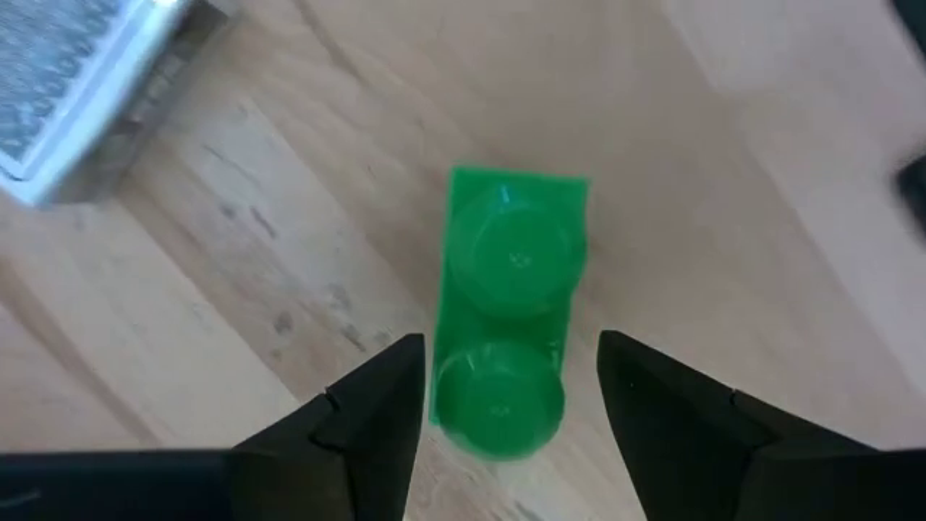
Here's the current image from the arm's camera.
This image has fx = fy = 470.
Question: Give me the width of the green brick at x=504, y=307, please. Use centimetres. Tell me briefly.
Answer: Around 2.9 cm, I'd say.

Question: length the green brick at x=504, y=307 please
Use centimetres. Tell me briefly.
Answer: Approximately 6.1 cm.

